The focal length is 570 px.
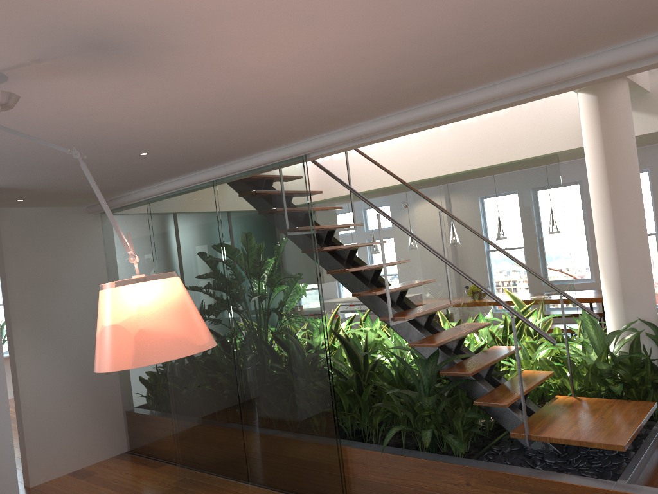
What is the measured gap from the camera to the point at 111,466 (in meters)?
5.05

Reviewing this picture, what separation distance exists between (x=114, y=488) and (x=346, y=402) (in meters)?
2.05

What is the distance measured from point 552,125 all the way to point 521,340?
1865 millimetres

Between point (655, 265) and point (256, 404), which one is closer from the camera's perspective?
point (256, 404)

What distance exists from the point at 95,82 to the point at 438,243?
434 cm

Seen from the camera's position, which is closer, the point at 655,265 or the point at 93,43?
the point at 93,43

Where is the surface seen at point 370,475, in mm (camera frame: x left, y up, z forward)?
(-261, -1432, 3583)

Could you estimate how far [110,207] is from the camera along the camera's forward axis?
509 centimetres

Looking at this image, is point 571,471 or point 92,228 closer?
point 571,471

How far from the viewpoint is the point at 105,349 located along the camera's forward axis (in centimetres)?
156

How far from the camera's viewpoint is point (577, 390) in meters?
3.82

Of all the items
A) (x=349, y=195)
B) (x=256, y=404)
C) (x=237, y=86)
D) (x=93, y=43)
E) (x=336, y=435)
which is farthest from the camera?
(x=349, y=195)

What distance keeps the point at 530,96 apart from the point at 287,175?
1624mm

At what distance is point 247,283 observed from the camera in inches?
161

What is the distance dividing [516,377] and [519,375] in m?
0.68

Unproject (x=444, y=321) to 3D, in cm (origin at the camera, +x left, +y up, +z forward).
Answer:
(-110, -71, 543)

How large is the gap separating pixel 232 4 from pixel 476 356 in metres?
2.83

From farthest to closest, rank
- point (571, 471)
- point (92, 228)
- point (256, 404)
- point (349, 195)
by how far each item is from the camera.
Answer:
1. point (349, 195)
2. point (92, 228)
3. point (256, 404)
4. point (571, 471)

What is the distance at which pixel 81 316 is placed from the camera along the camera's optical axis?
521cm

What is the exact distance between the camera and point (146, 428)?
17.0 feet

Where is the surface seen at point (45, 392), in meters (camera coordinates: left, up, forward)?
(2.44, -1.25, 4.91)

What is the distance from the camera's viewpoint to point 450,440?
10.7ft

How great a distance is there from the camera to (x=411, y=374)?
3.53 m
